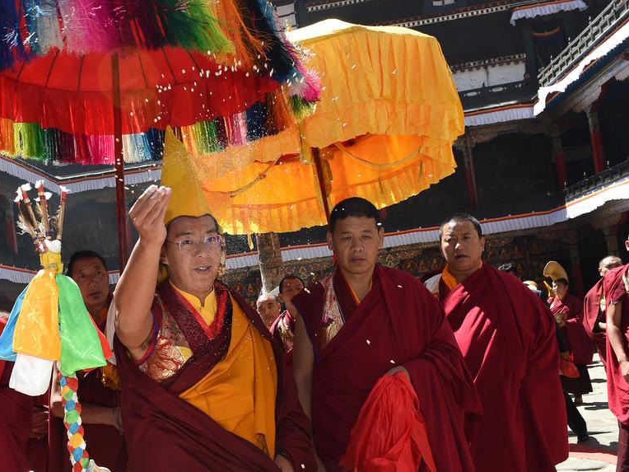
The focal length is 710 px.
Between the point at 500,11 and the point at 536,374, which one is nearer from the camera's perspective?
the point at 536,374

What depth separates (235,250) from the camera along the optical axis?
65.5ft

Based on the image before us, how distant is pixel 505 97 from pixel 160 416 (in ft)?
65.4

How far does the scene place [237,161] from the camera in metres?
4.04

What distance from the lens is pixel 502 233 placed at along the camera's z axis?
1980 cm

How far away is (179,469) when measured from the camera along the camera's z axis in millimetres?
2270

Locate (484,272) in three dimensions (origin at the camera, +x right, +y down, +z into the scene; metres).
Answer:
(1.00, 0.21, 4.15)

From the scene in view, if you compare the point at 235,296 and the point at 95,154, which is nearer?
the point at 235,296

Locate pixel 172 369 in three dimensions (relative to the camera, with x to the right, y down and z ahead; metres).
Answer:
(-0.46, 0.44, 2.34)

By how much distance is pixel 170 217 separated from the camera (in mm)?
2443

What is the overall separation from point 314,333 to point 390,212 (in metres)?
18.6

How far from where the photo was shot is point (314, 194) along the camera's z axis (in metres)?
5.42

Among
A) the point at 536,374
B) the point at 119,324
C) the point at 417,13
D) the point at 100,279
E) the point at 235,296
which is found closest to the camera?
the point at 119,324

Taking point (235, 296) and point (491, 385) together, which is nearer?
point (235, 296)

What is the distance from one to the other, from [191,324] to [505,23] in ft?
74.5

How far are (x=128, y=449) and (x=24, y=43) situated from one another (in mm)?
1364

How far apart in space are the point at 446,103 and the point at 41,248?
2.34 metres

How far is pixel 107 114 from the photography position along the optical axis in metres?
3.63

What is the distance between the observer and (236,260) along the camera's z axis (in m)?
19.7

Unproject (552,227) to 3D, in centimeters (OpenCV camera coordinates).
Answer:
(658, -23, 1962)

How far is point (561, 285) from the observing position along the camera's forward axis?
29.1 ft

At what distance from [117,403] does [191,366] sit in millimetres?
769

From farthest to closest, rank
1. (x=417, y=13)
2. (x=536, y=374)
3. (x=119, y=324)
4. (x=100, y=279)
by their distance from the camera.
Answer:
(x=417, y=13)
(x=536, y=374)
(x=100, y=279)
(x=119, y=324)
